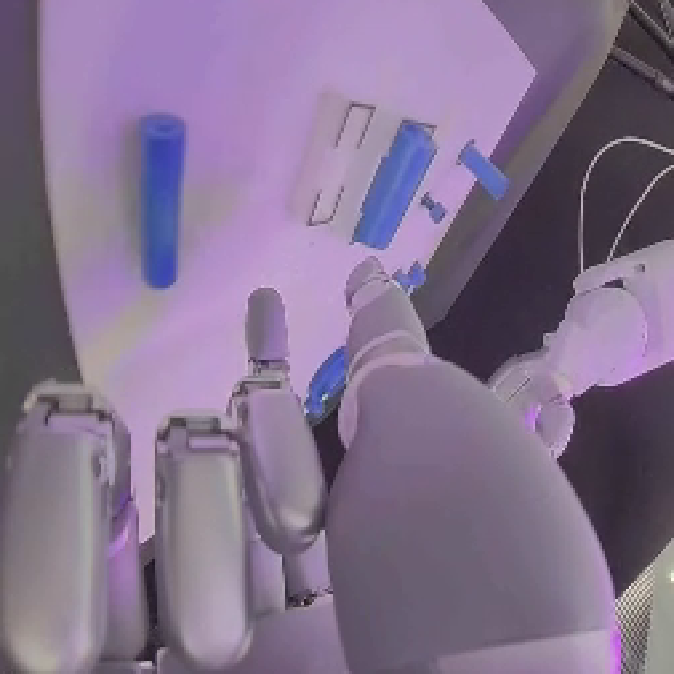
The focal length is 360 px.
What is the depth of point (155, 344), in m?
0.161
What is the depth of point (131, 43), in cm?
7.0
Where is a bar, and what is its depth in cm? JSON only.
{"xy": [392, 185], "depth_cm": 17.8}
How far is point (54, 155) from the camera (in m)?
0.074
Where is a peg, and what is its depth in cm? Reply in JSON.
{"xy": [161, 198], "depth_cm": 9.5}
